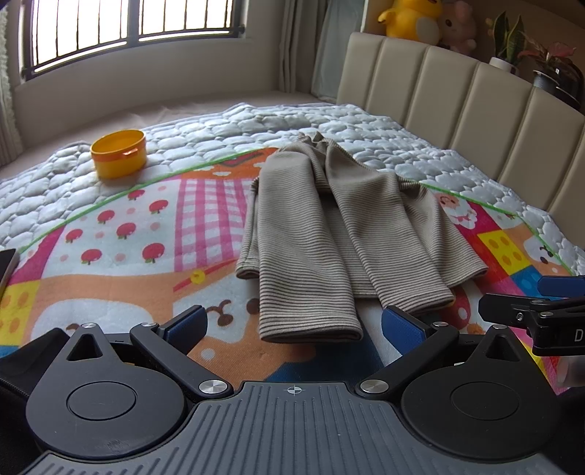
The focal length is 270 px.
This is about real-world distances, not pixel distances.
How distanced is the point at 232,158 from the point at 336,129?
34.1cm

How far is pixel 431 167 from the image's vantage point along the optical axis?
0.580 metres

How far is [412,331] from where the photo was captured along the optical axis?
0.105m

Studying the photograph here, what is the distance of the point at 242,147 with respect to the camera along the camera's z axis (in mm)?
546

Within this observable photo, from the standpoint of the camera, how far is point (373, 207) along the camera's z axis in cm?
37.9

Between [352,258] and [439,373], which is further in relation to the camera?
[352,258]

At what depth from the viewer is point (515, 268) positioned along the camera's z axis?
345 mm

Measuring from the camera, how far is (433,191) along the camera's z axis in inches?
19.11

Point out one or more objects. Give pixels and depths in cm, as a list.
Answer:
- colourful play mat [121,234]: 31.1 cm
- orange round tub [119,154]: 40.1 cm
- padded beige headboard [475,102]: 58.8 cm
- grey quilt [402,139]: 72.1 cm

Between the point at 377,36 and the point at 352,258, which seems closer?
the point at 352,258

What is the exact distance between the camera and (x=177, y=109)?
3.755 feet

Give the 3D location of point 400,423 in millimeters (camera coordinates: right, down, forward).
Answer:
(23, 39, 47)

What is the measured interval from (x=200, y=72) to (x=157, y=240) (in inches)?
56.25

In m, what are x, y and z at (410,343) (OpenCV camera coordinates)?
(0.051, 0.044, 0.106)

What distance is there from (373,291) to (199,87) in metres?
1.558

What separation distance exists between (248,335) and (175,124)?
65.4cm

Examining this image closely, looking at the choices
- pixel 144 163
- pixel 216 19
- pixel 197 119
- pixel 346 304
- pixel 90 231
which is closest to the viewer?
pixel 346 304

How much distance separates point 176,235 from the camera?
316mm
